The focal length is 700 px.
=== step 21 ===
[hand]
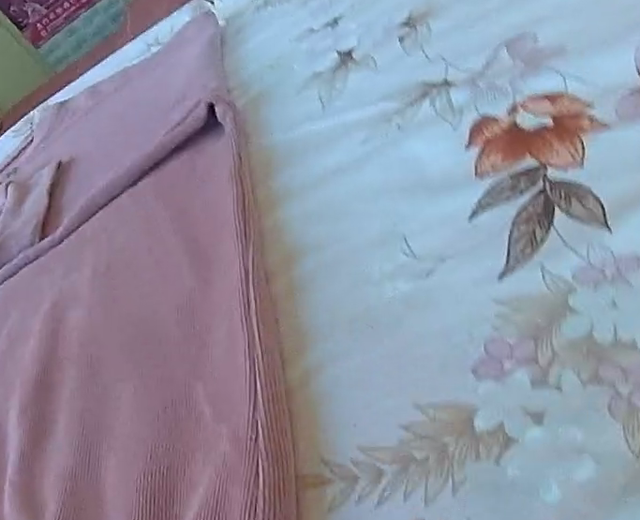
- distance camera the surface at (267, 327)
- 26.4 centimeters
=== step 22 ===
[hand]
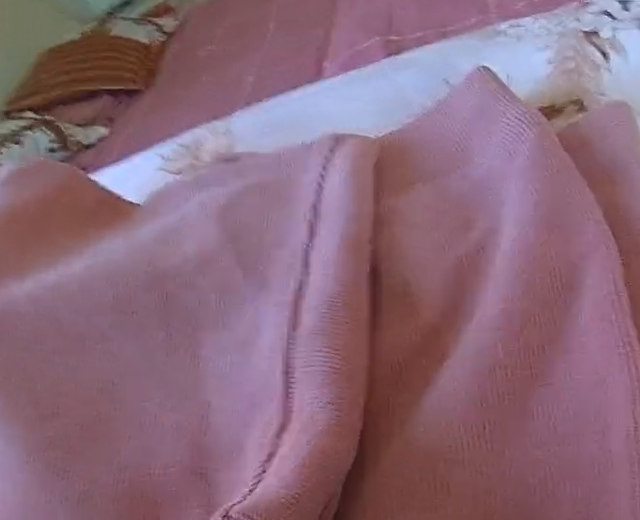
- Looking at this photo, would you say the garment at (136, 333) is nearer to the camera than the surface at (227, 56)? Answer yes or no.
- yes
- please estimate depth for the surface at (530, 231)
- 20.0 centimeters
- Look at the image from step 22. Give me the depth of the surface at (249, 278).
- 19.8 centimeters
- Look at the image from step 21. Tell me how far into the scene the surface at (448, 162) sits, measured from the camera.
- 27.6 centimeters
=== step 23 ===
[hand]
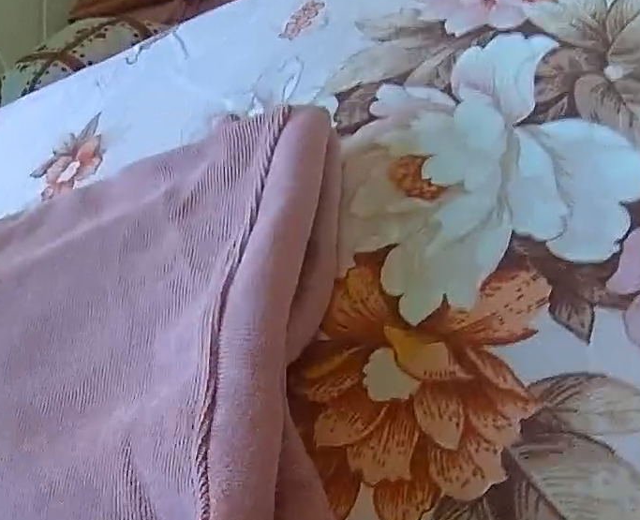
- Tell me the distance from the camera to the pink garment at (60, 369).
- 18.7 centimeters
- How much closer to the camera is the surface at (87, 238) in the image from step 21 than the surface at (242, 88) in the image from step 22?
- 90.3 centimeters
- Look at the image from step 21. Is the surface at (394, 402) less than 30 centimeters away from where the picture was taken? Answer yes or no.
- yes
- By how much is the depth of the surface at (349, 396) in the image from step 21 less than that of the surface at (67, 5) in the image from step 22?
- 208.3 centimeters
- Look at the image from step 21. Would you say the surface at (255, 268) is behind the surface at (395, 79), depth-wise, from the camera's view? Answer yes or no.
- no
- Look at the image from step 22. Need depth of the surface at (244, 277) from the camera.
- 19.9 centimeters
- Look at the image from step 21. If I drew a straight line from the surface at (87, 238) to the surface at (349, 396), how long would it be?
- 25.1 centimeters
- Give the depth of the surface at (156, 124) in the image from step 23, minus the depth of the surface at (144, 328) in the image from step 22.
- 21.3 centimeters
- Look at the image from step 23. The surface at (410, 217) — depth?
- 23.8 centimeters
